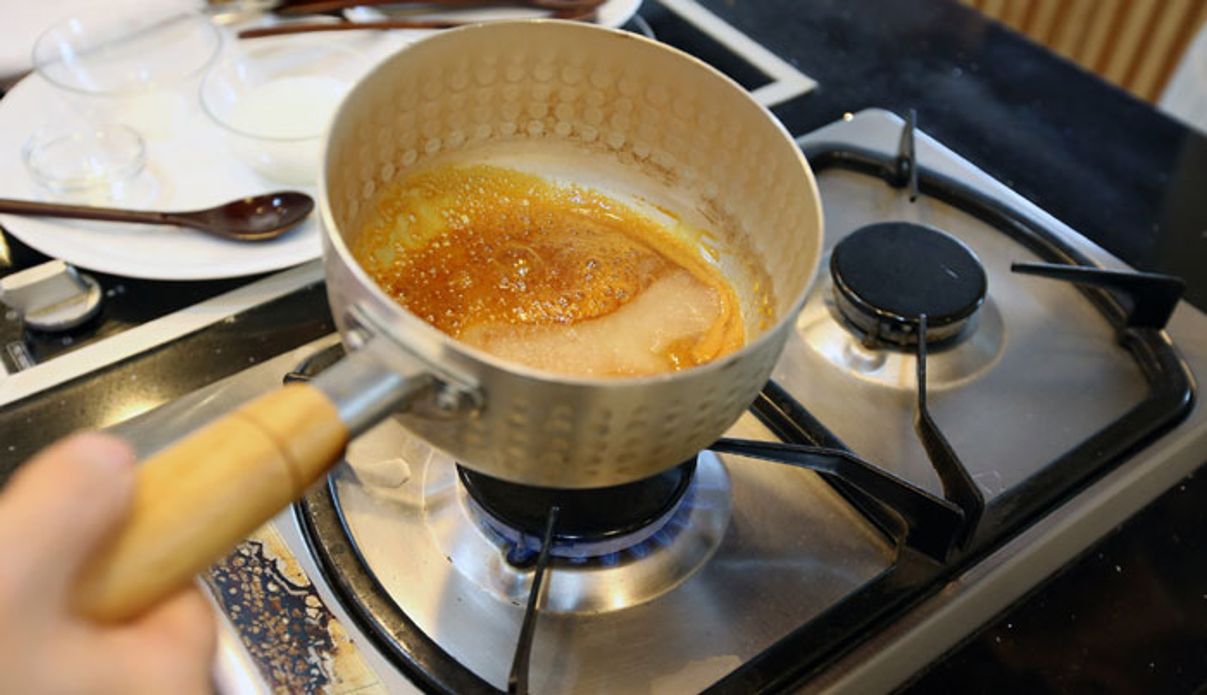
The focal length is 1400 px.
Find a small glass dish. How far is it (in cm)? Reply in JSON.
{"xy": [280, 102], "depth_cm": 75.5}
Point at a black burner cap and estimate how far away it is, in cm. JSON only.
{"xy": [580, 504], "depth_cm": 54.6}
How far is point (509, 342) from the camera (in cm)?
53.6
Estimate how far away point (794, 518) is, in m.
0.579
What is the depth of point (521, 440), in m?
0.447
